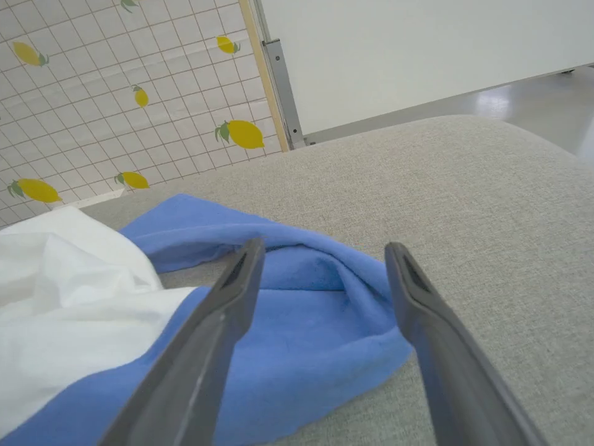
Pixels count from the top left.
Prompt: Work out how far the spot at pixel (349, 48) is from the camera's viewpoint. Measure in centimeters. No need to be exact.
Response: Around 89cm.

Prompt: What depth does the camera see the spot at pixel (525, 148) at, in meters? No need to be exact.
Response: About 0.28m from the camera.

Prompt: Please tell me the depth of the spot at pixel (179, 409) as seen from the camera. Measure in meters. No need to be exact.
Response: Maybe 0.06m.

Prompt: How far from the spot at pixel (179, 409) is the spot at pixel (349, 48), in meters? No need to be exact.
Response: Looks like 1.01m.

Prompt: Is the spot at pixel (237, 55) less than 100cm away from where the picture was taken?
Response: yes

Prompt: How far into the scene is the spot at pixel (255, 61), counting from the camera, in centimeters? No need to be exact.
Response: 72cm, roughly.

